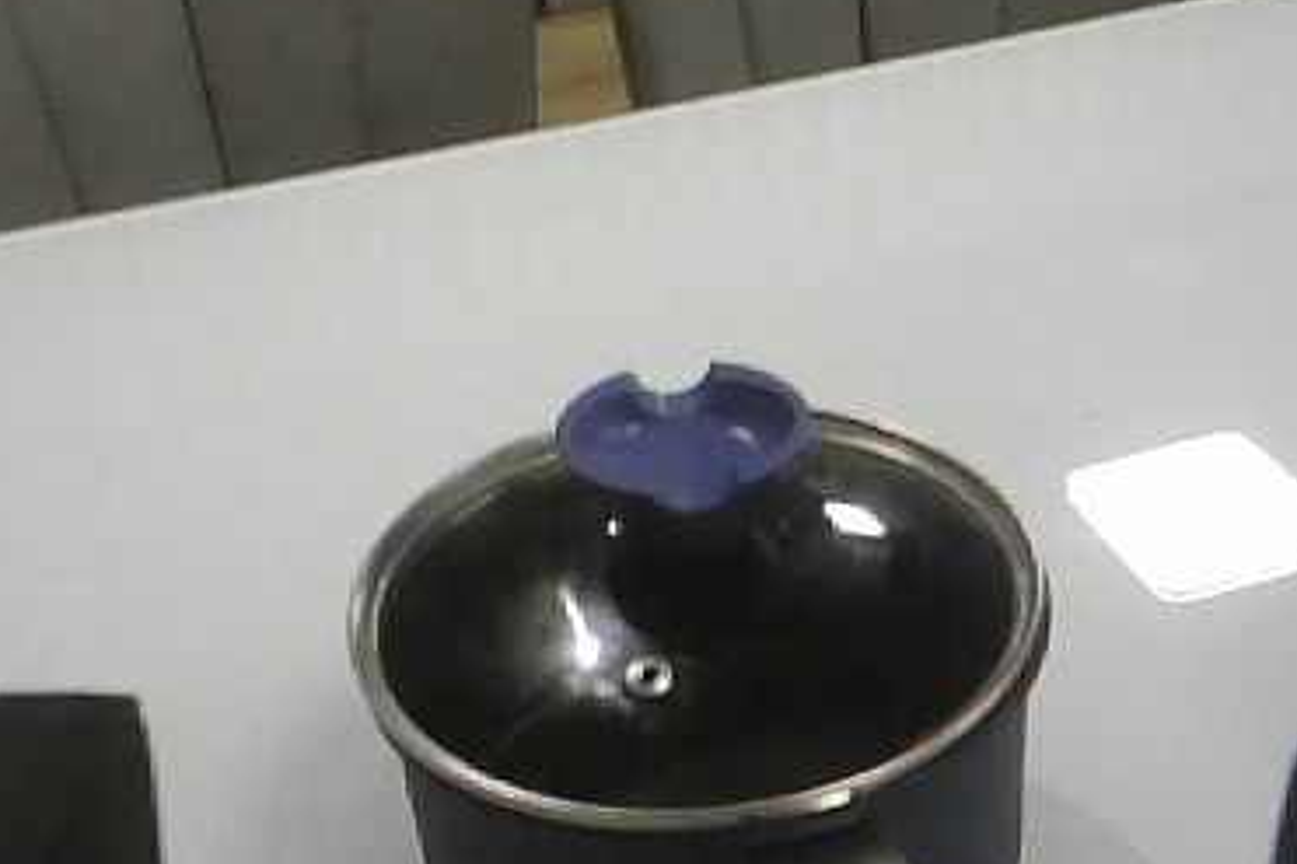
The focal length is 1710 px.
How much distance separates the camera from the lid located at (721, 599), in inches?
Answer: 15.8 in
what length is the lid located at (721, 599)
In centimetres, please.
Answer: 16.8 cm
